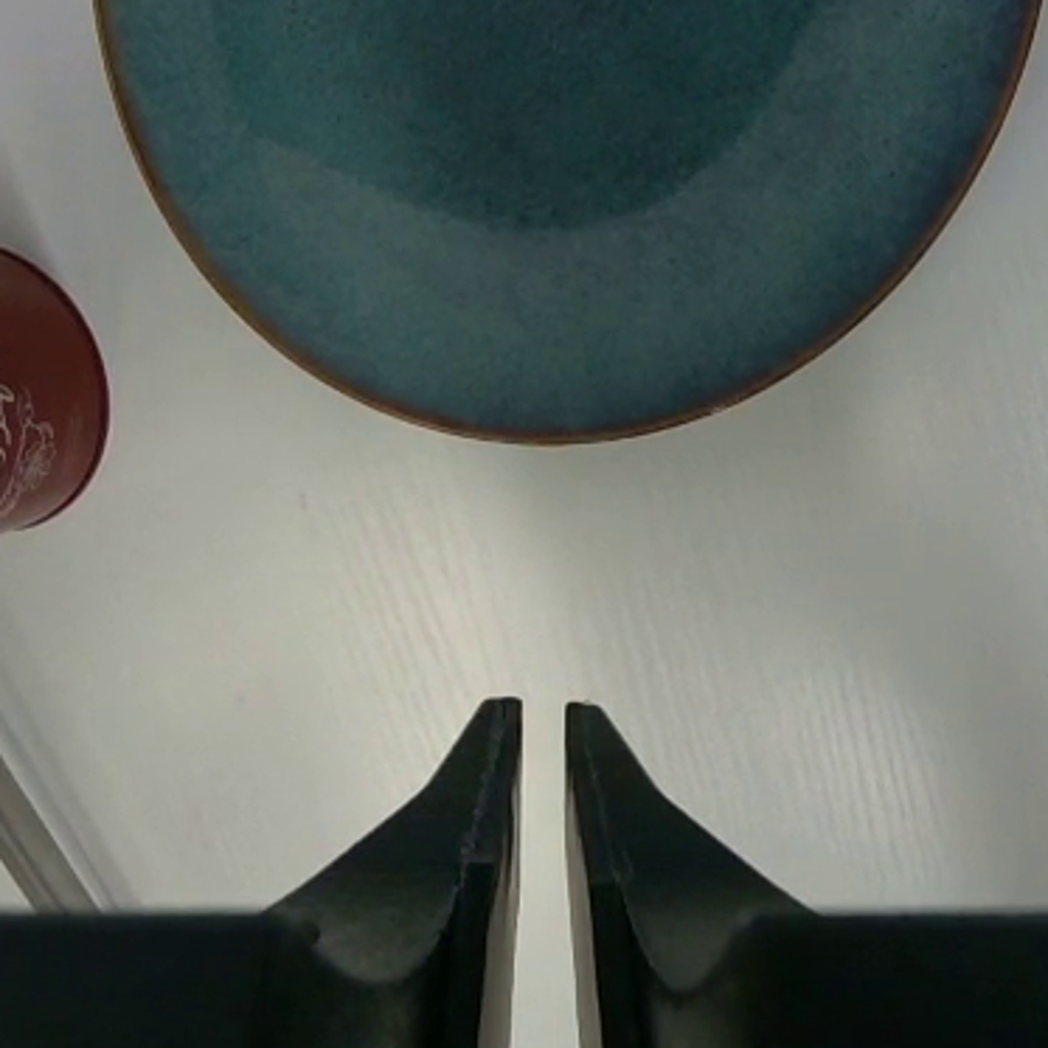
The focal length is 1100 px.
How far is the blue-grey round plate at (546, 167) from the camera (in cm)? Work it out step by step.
True size ≈ 19.5 cm
Opposite edges: (144, 169), (976, 169)
Size in pixels = 976 − 144 = 832 px
Distance from the camera = focal length × true size / size in pixels = 1100 × 19.5 / 832 = 25.8 cm
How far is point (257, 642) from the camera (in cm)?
33.2
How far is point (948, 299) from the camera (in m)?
0.269
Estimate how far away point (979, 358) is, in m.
0.271
